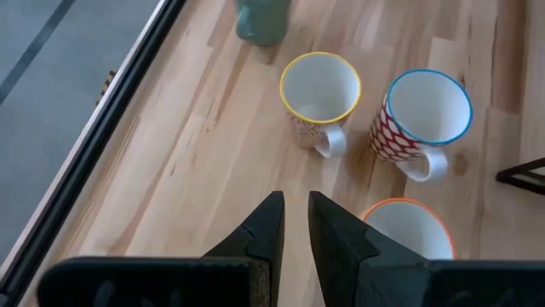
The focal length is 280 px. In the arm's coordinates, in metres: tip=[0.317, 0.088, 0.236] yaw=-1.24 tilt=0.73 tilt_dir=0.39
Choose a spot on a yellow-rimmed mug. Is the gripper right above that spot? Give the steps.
Yellow-rimmed mug: at (320, 83)
Spot straight below the gripper: (293, 245)
Gap right in the image: about 0.036 m
Gap up in the image: about 0.183 m
Image right, in the arm's axes = (cos(yaw), sin(yaw)) = (cos(-1.24), sin(-1.24)) = (0.325, -0.946)
Image up, in the arm's axes = (-sin(yaw), cos(yaw)) = (0.946, 0.325)
Move = gap right * image right + gap up * image up = 0.036 * (0.325, -0.946) + 0.183 * (0.946, 0.325) = (0.185, 0.025) m
Target = tip + move = (0.317, 0.088) + (0.185, 0.025) = (0.502, 0.113) m
Length of the move = sqrt(0.185^2 + 0.025^2) = 0.187 m
Lined up (within 0.02 m)? 0.187 >= 0.02, so no
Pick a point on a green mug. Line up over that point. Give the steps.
Green mug: at (261, 18)
Spot straight below the gripper: (293, 245)
Gap right in the image: about -0.037 m
Gap up in the image: about 0.287 m
Image right, in the arm's axes = (cos(yaw), sin(yaw)) = (cos(-1.24), sin(-1.24)) = (0.325, -0.946)
Image up, in the arm's axes = (-sin(yaw), cos(yaw)) = (0.946, 0.325)
Move = gap right * image right + gap up * image up = -0.037 * (0.325, -0.946) + 0.287 * (0.946, 0.325) = (0.259, 0.128) m
Target = tip + move = (0.317, 0.088) + (0.259, 0.128) = (0.576, 0.216) m
Length of the move = sqrt(0.259^2 + 0.128^2) = 0.289 m
Lined up to begin with (within 0.02 m)? 0.289 >= 0.02, so no
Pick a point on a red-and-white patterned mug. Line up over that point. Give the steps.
Red-and-white patterned mug: at (424, 115)
Spot straight below the gripper: (293, 245)
Gap right in the image: about 0.154 m
Gap up in the image: about 0.138 m
Image right, in the arm's axes = (cos(yaw), sin(yaw)) = (cos(-1.24), sin(-1.24)) = (0.325, -0.946)
Image up, in the arm's axes = (-sin(yaw), cos(yaw)) = (0.946, 0.325)
Move = gap right * image right + gap up * image up = 0.154 * (0.325, -0.946) + 0.138 * (0.946, 0.325) = (0.181, -0.101) m
Target = tip + move = (0.317, 0.088) + (0.181, -0.101) = (0.498, -0.013) m
Length of the move = sqrt(0.181^2 + (-0.101)^2) = 0.207 m
Lined up to begin with (within 0.02 m)? 0.207 >= 0.02, so no
